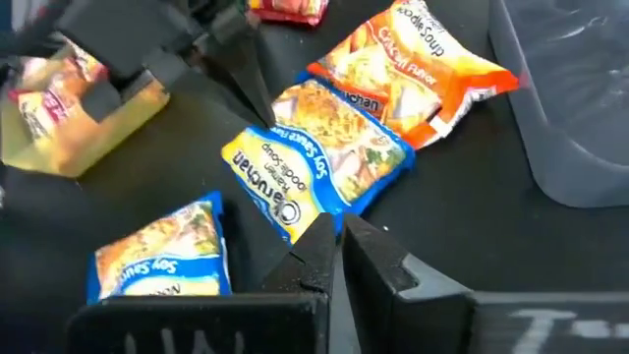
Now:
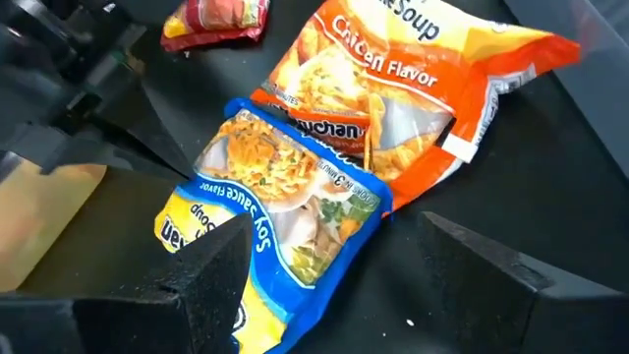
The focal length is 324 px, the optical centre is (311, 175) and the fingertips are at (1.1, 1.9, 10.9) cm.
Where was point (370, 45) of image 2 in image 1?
[400, 51]
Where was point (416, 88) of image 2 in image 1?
[423, 84]
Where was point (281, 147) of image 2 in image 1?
[340, 109]
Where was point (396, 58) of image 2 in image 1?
[415, 63]
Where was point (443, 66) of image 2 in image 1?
[442, 74]
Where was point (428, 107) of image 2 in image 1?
[428, 97]
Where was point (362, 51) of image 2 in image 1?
[394, 53]
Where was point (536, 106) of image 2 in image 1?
[493, 114]
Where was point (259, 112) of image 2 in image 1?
[322, 82]
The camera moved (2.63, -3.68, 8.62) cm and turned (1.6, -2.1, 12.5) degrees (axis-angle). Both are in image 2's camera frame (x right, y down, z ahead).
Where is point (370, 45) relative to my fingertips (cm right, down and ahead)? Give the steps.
Match in image 1: (400, 51)
Lens distortion: small
Without the rotation = (400, 51) rotated by (-1.6, 2.1, -12.5) degrees = (384, 43)
Parallax in x = 384 − 370 = 14 px
Pixels from centre = 384 − 311 = 73 px
Depth = (focal length × move right − pixels from centre × move ahead) ÷ parallax = (324 × 2.63 − 73 × 8.62) ÷ 14 = (852.12 − 629.26) ÷ 14 = 222.86 ÷ 14 = 15.9 cm
Right of the camera = (x − centre x) × depth ÷ focal length = (370 − 311) × 15.9 ÷ 324 = 2.9 cm
Down from the camera = (y − centre y) × depth ÷ focal length = (45 − 175) × 15.9 ÷ 324 = -6.4 cm
Offset = (right, down, depth) − fingertips = (2.9, -6.4, 15.9) − (1.1, 1.9, 10.9) = (1.8, -8.3, 5.0) cm
Between the fingers? no
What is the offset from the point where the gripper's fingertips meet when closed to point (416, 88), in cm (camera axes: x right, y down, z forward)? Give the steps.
Match in image 1: (423, 84)
Lens distortion: small
Without the rotation = (423, 84) rotated by (-1.6, 2.1, -12.5) degrees = (414, 69)
Parallax in y = 69 − 88 = -19 px
Pixels from centre = 69 − 175 = -106 px
Depth = (focal length × move down − pixels from centre × move ahead) ÷ parallax = (324 × (-3.68) − (-106) × 8.62) ÷ (-19) = (-1192.32 − (-913.72)) ÷ (-19) = -278.6 ÷ (-19) = 14.7 cm
Right of the camera = (x − centre x) × depth ÷ focal length = (416 − 311) × 14.7 ÷ 324 = 4.8 cm
Down from the camera = (y − centre y) × depth ÷ focal length = (88 − 175) × 14.7 ÷ 324 = -3.9 cm
Offset = (right, down, depth) − fingertips = (4.8, -3.9, 14.7) − (1.1, 1.9, 10.9) = (3.7, -5.8, 3.8) cm
Between the fingers? no
